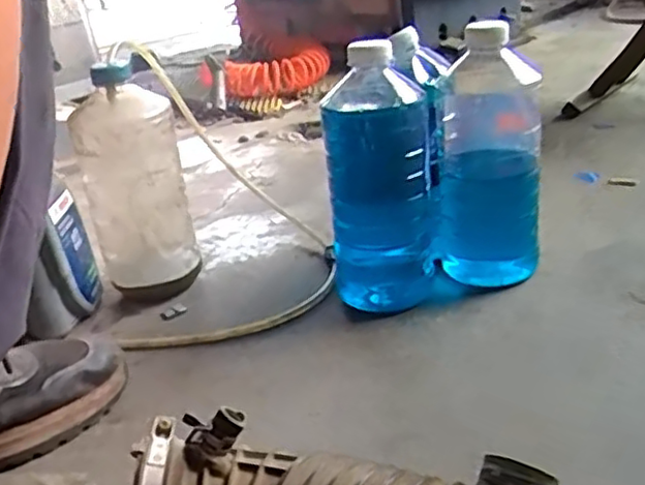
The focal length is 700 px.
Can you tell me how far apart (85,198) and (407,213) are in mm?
348

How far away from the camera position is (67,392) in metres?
0.577

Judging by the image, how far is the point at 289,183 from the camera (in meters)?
1.090

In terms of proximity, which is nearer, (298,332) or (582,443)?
(582,443)

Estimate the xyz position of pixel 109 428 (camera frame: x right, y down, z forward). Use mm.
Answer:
(-180, 157, 588)

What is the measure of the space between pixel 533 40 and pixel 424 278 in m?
1.186

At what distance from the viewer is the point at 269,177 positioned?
1122 mm

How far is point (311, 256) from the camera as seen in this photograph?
0.833 m

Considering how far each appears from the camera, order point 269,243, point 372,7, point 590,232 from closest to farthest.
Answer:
point 590,232 → point 269,243 → point 372,7

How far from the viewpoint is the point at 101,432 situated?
23.04 inches

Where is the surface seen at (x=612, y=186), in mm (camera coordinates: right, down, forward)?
(381, -73, 916)

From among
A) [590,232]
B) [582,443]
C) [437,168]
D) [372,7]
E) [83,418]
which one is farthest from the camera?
[372,7]

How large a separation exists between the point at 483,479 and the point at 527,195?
0.383 m

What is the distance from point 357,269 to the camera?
71.1 cm

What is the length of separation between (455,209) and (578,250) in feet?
0.558

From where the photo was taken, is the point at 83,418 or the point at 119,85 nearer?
the point at 83,418

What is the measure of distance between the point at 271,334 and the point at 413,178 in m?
0.206

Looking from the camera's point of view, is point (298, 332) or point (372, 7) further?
point (372, 7)

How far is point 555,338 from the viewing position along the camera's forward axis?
61.8 cm

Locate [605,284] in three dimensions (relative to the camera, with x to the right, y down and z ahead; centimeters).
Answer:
(27.2, 4.1, 67.1)

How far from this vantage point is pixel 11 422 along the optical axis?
21.59 inches

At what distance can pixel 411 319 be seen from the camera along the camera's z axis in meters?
0.690

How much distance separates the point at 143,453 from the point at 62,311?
0.376 meters
